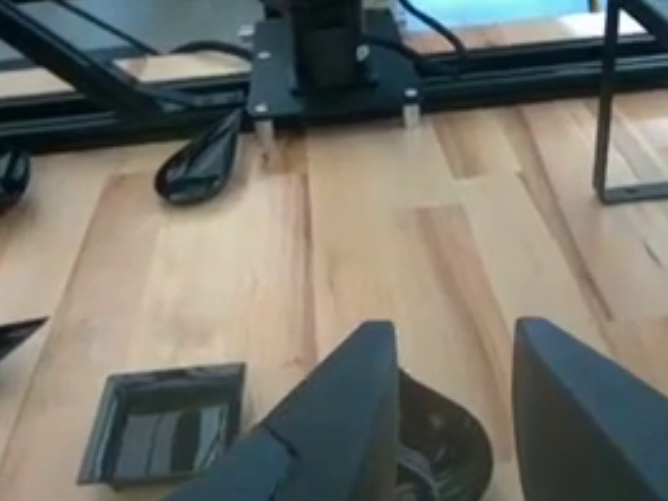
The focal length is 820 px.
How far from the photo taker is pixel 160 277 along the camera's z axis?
1.525 ft

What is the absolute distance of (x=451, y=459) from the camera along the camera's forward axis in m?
0.31

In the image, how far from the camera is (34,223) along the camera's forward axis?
20.86 inches

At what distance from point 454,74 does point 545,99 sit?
0.07 metres

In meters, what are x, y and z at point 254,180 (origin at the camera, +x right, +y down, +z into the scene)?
(-0.052, -0.046, 0.546)

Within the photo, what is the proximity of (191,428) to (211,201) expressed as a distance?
204 millimetres

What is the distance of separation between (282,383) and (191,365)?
0.157 feet

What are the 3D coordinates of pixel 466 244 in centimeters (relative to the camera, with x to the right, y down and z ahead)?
(7.6, -0.4, 46.3)

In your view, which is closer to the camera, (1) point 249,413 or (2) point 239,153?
(1) point 249,413

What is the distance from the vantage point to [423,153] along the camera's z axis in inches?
21.95

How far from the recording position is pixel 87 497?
1.121 ft

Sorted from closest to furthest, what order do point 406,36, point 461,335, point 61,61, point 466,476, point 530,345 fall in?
1. point 530,345
2. point 466,476
3. point 461,335
4. point 61,61
5. point 406,36

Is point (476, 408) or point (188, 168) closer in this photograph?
point (476, 408)

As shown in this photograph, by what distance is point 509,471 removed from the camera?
32.8 cm

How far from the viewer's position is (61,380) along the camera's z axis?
0.40 m

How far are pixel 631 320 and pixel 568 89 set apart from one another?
26.4cm

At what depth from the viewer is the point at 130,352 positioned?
0.41 m

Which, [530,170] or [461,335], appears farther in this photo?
[530,170]

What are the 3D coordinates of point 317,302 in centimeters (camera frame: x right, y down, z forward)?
(-0.8, 2.7, 43.2)

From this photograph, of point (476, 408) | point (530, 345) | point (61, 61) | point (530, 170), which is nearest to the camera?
point (530, 345)

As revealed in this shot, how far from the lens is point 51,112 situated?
63.1cm

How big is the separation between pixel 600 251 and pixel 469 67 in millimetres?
242

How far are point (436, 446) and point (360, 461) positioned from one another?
0.828 ft
